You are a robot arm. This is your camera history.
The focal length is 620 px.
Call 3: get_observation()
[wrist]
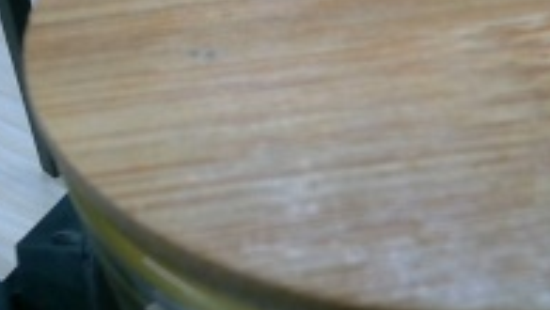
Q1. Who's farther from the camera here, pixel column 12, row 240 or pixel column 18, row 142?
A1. Pixel column 18, row 142

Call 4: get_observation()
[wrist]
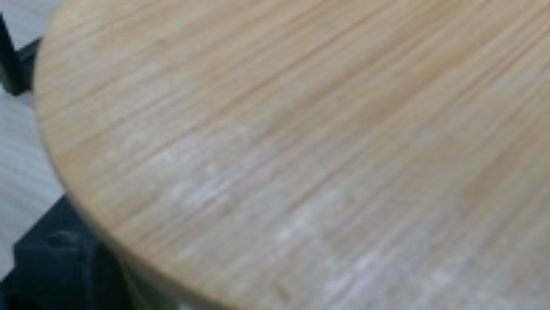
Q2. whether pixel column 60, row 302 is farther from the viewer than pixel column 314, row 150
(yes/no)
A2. Yes

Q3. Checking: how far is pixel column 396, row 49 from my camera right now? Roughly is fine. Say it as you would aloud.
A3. Seven centimetres

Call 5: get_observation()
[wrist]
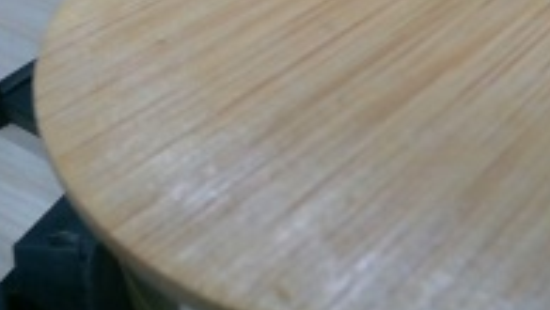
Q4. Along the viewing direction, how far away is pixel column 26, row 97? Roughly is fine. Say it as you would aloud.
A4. Thirty-two centimetres

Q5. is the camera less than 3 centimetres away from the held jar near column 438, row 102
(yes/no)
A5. No

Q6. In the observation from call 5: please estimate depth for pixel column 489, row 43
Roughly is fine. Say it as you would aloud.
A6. Seven centimetres

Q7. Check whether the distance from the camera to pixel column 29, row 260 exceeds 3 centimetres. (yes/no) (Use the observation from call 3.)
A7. Yes

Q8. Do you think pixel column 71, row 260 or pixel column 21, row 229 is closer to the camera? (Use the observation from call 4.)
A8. Pixel column 71, row 260

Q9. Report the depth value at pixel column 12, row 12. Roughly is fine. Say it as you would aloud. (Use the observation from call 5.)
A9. Forty-one centimetres

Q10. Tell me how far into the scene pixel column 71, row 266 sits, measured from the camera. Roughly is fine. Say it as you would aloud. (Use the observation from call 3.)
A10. Eight centimetres

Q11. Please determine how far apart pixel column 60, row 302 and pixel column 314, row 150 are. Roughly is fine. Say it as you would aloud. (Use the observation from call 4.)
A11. Four centimetres

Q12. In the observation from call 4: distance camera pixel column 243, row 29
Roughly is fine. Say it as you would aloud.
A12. Eight centimetres

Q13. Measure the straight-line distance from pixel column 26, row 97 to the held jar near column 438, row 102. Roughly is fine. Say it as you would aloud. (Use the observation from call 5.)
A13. Thirty centimetres

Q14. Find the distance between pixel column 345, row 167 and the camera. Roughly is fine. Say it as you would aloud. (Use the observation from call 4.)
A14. Six centimetres

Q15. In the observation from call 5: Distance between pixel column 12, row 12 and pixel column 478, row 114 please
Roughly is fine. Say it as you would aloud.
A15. Forty-one centimetres

